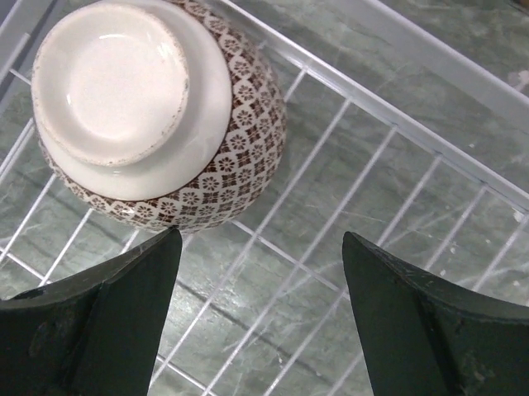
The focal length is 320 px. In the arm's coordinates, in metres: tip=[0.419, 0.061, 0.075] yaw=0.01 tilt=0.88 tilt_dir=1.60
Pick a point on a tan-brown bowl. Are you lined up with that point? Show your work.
Tan-brown bowl: pixel (157, 116)
Where the gripper would land if lowered straight down: (269, 230)
Error right in the picture ≈ -0.036 m
Error up in the picture ≈ 0.046 m
Picture right, in the arm's axes = (cos(yaw), sin(yaw)) = (cos(0.01), sin(0.01)) = (1.000, 0.010)
Picture up, in the arm's axes = (-sin(yaw), cos(yaw)) = (-0.010, 1.000)
Move = error right × picture right + error up × picture up = -0.036 × (1.000, 0.010) + 0.046 × (-0.010, 1.000) = (-0.036, 0.046) m
Goal = tip + move = (0.419, 0.061) + (-0.036, 0.046) = (0.383, 0.107) m
Distance to move = √((-0.036)² + 0.046²) = 0.058 m
Lined up (within 0.02 m)? 0.058 ≥ 0.02, so no
